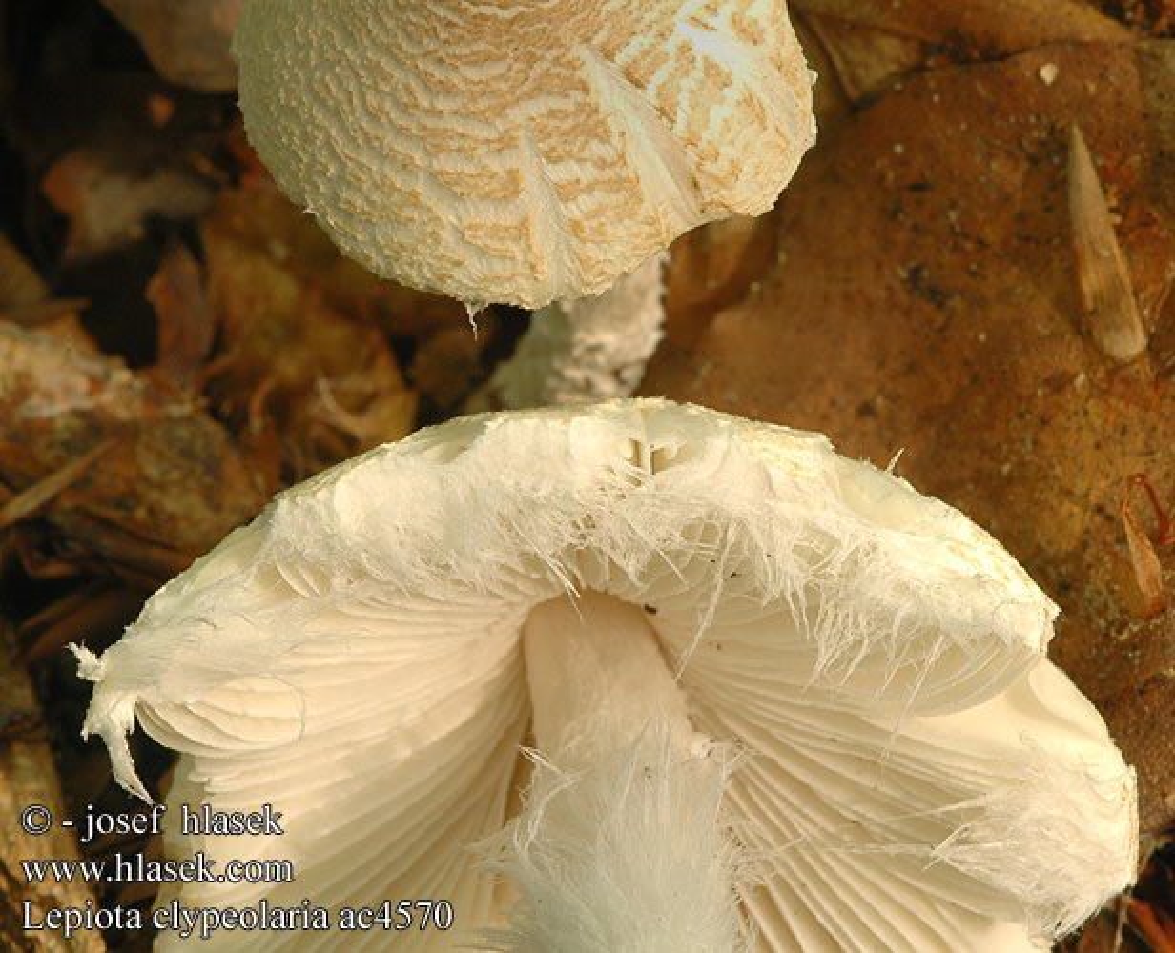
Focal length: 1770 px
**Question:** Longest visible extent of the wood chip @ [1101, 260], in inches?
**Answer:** About 0.6 in.

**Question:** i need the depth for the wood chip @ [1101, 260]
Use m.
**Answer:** About 0.102 m.

